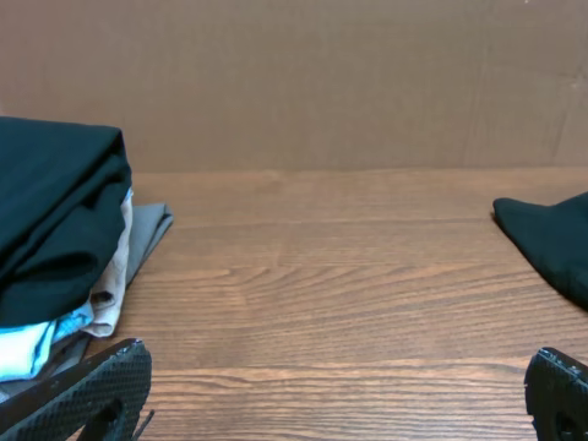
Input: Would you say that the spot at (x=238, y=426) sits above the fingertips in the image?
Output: no
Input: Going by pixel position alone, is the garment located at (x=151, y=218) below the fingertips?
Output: no
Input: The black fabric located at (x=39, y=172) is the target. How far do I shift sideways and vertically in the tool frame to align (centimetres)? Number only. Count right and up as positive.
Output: -24.1, -3.0
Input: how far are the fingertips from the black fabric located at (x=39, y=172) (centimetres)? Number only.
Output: 33.3
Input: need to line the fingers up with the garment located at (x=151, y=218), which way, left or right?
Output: left
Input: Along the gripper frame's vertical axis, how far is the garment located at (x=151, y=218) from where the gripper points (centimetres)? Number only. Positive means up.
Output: -11.5
